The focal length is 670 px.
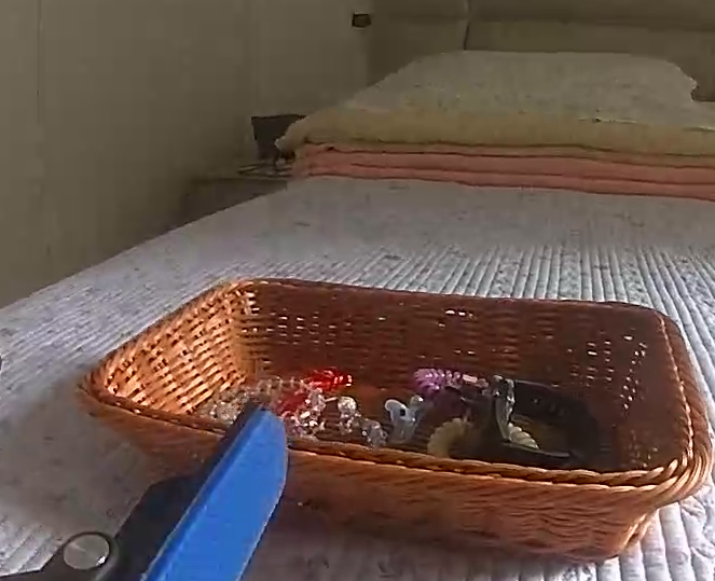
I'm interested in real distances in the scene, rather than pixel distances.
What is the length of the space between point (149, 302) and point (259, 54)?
169.6 cm

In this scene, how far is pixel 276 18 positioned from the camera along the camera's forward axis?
6.726ft

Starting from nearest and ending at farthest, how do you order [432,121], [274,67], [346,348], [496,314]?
[496,314], [346,348], [432,121], [274,67]

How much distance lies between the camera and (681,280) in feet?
2.053

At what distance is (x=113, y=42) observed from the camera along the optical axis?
154.5 cm

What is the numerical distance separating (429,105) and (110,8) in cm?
89.5

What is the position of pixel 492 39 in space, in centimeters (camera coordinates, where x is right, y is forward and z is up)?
(33.9, 166.2, 66.9)

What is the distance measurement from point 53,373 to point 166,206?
1.463 m

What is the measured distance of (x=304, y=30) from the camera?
2.029 m

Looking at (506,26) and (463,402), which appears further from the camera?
(506,26)

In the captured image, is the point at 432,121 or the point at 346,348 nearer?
the point at 346,348

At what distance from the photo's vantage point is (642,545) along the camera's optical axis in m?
0.265

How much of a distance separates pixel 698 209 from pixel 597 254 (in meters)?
0.372

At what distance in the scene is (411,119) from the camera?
4.079 feet

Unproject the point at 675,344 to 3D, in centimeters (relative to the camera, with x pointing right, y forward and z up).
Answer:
(16.2, 31.5, -3.0)

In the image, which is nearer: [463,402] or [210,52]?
[463,402]

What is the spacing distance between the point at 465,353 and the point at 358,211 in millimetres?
602

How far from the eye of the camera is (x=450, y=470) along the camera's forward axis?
237 millimetres

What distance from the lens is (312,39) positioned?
6.652 feet

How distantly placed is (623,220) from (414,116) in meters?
0.501

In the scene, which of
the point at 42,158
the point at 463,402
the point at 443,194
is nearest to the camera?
the point at 463,402

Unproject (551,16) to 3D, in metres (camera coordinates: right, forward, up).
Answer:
(0.489, 1.604, 0.727)

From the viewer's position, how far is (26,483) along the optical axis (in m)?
0.328
